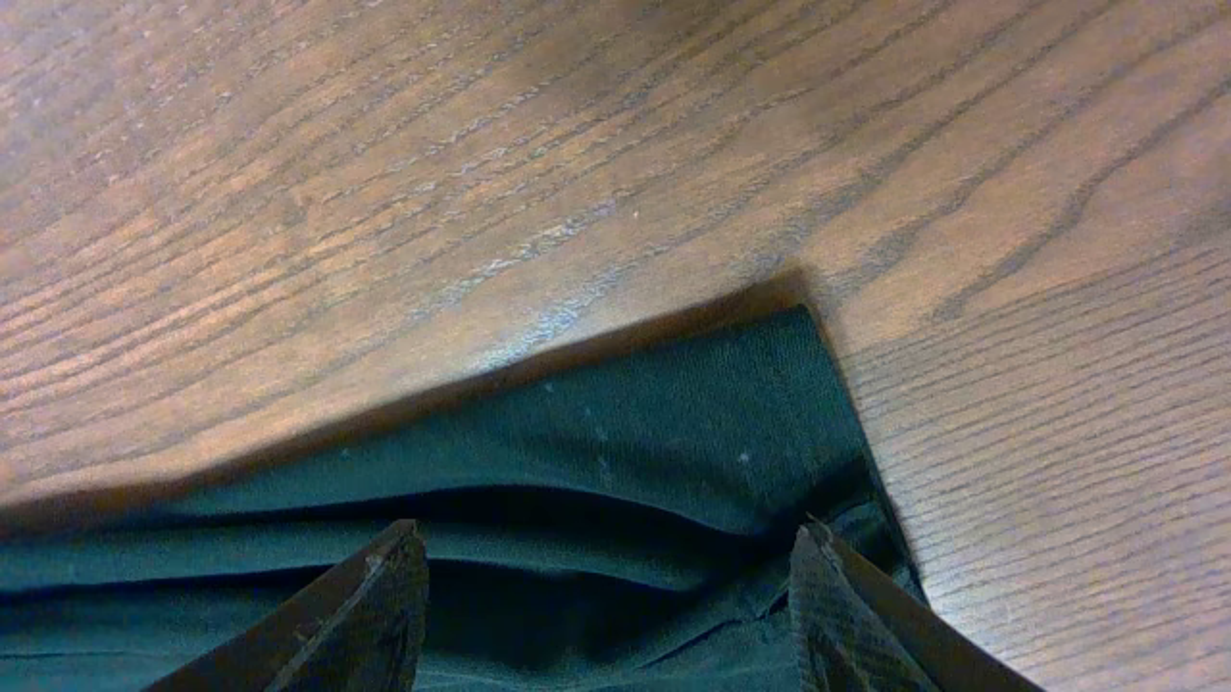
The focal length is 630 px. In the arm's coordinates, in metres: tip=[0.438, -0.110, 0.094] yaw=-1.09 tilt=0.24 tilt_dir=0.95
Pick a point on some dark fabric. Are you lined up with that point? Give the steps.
Dark fabric: at (608, 491)
Spot straight below the gripper: (646, 387)
Gap right in the image ≈ -0.011 m
Gap up in the image ≈ -0.035 m
Image right, in the arm's axes = (cos(yaw), sin(yaw)) = (cos(-1.09), sin(-1.09)) = (0.462, -0.887)
Image up, in the arm's axes = (-sin(yaw), cos(yaw)) = (0.887, 0.462)
Move = gap right × image right + gap up × image up = -0.011 × (0.462, -0.887) + (-0.035) × (0.887, 0.462) = (-0.036, -0.006) m
Goal = tip + move = (0.438, -0.110) + (-0.036, -0.006) = (0.402, -0.116) m
Length of the move = √((-0.036)² + (-0.006)²) = 0.036 m
Lined up (within 0.02 m)? 0.036 ≥ 0.02, so no
